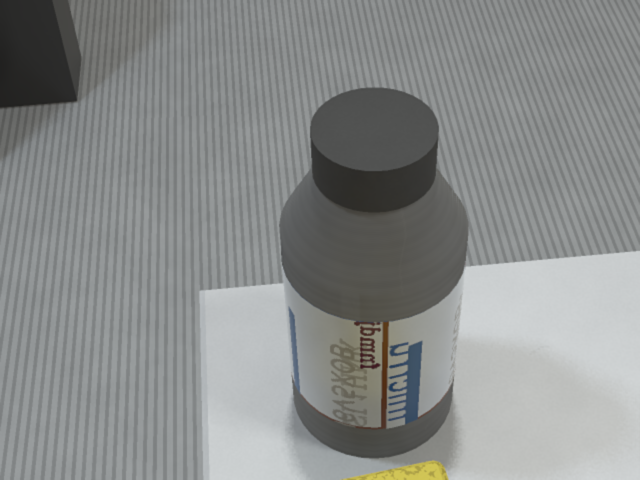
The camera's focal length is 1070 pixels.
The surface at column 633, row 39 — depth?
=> 5.4 ft.
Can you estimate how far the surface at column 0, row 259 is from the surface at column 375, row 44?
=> 2.2 ft.
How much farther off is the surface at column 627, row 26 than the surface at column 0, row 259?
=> 1.0 ft.
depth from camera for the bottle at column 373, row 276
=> 0.8 ft.
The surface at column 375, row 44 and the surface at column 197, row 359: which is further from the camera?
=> The surface at column 375, row 44.
